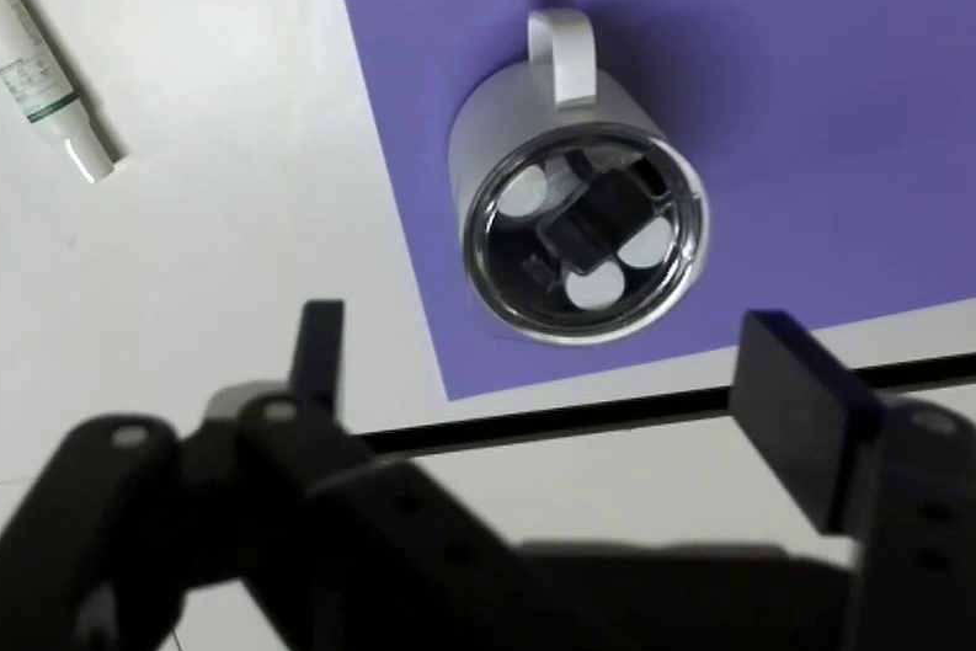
Please report the distance between the lens and the mug. Measure in centimeters. 31.2
Actual length of the mug, please. Measure in centimeters. 12.0
The mug — how wide is it in reality? Measure in centimeters. 7.8
